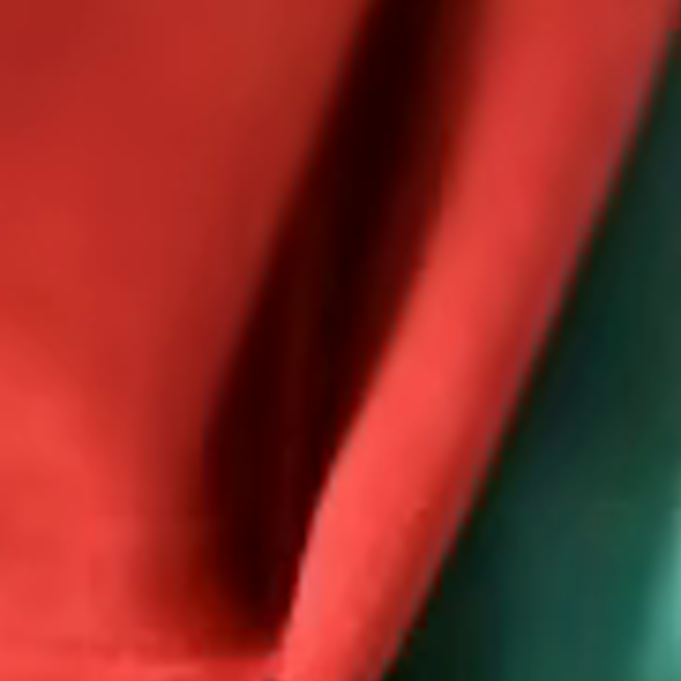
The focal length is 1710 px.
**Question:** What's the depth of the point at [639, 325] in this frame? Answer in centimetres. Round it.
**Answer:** roughly 16 centimetres

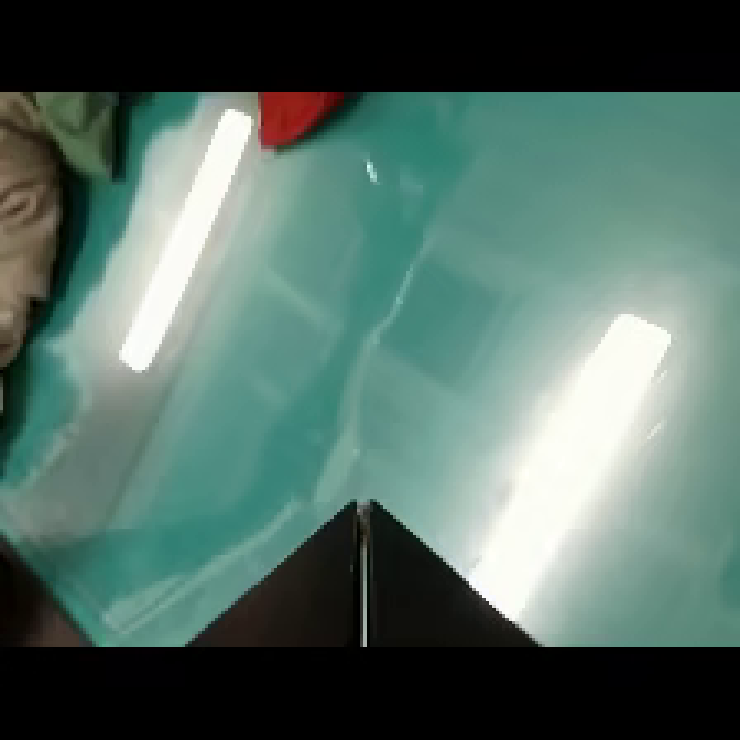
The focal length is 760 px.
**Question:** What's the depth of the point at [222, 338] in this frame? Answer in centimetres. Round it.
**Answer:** roughly 54 centimetres

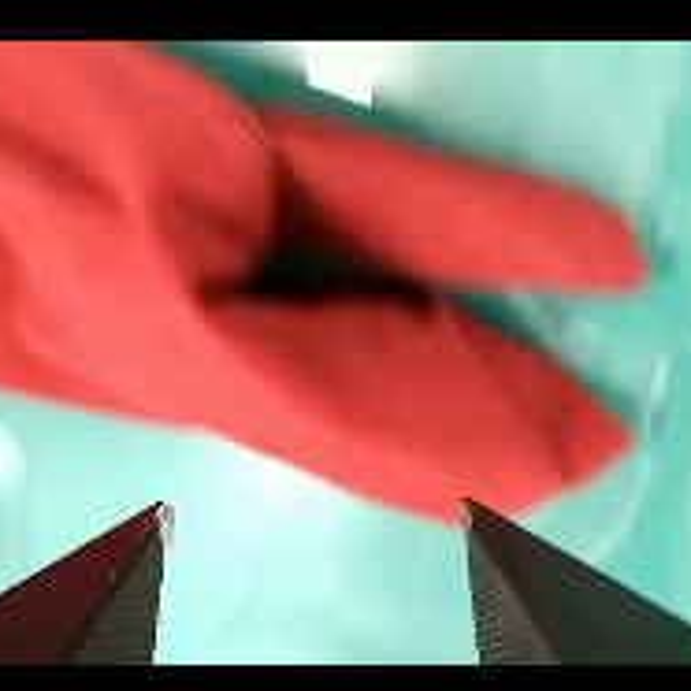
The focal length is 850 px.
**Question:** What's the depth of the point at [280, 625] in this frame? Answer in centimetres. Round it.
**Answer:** roughly 39 centimetres

